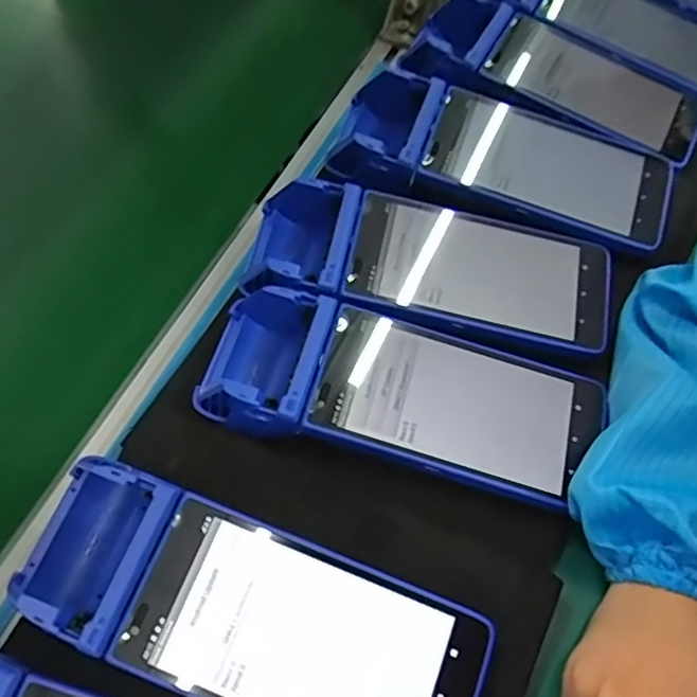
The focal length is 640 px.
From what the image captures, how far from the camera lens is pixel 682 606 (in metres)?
0.294

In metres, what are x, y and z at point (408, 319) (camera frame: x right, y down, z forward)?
(0.035, -0.017, 0.371)

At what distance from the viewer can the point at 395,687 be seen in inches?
11.48

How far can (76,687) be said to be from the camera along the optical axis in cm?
28.2

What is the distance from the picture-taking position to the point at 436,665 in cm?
29.4

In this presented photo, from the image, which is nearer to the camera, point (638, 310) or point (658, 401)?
point (658, 401)

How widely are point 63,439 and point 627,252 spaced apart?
2.656 feet

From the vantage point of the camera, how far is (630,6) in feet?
1.777

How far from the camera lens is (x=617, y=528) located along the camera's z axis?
1.017 ft

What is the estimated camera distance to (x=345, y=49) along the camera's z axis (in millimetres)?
595

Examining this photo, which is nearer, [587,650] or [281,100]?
[587,650]

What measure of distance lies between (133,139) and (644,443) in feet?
2.286

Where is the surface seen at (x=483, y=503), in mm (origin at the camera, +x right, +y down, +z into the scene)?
(73, 84, 345)

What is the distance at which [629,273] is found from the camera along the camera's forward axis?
422mm

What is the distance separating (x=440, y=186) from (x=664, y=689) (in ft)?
0.977

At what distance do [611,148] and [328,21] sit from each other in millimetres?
313

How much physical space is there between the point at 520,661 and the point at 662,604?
7.4cm

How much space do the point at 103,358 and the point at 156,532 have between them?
66.4 cm

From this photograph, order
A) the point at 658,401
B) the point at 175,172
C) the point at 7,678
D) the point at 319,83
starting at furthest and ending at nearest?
1. the point at 175,172
2. the point at 319,83
3. the point at 658,401
4. the point at 7,678

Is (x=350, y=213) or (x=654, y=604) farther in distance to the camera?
(x=350, y=213)

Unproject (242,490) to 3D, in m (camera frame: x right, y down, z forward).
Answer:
(-0.060, 0.080, 0.358)

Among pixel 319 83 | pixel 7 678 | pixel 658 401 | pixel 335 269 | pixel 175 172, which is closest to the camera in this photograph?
pixel 7 678

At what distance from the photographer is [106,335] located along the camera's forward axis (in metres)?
0.901
